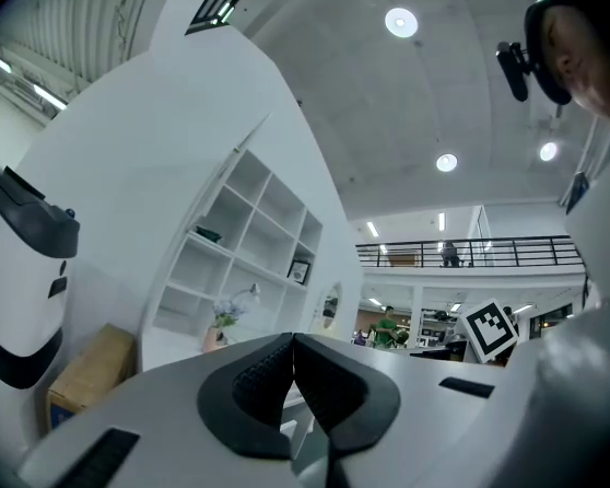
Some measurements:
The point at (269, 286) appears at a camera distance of 1308 mm.
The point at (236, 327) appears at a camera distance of 1037 mm.
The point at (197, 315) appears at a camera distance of 808 mm.
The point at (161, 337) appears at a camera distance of 508 mm.
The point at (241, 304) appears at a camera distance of 671 mm.
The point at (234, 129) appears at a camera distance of 1117 mm.
